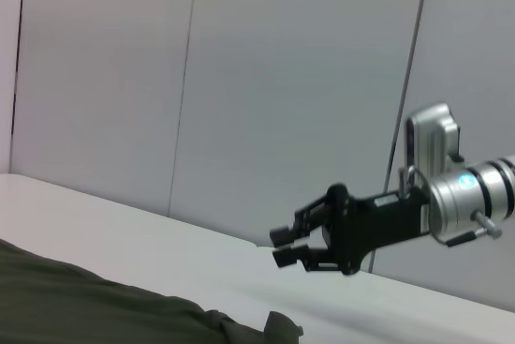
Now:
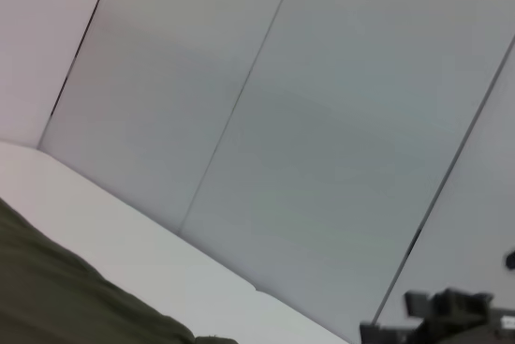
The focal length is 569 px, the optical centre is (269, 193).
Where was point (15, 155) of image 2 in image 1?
out of view
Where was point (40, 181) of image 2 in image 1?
[19, 201]
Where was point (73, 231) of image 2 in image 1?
[62, 240]
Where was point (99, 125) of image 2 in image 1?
[61, 130]
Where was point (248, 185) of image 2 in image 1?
[220, 148]
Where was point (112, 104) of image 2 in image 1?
[67, 106]
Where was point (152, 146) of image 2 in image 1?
[117, 137]
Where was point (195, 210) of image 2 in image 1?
[177, 187]
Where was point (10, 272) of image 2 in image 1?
[8, 297]
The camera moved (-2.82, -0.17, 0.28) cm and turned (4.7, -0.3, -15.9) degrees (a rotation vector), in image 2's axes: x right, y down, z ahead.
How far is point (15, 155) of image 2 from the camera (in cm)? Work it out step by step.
Same point in image 1: out of view, so can't triangulate
Depth by eye ≈ 103.9 cm
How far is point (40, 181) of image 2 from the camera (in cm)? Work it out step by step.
Same point in image 1: (19, 201)
Lens distortion: small
With the camera's turn undone = (19, 201) rotated by (-4.7, 0.3, 15.9) degrees = (24, 179)
Parallax in x = 24 - 40 = -16 px
Pixels from centre = 24 - 269 = -245 px
Depth = (focal length · move right - pixels from centre · move ahead) / parallax = (569 · (-2.82) - (-245) · 0.28) / (-16) = (-1604.58 - (-68.6)) / (-16) = -1535.98 / (-16) = 96.0 cm
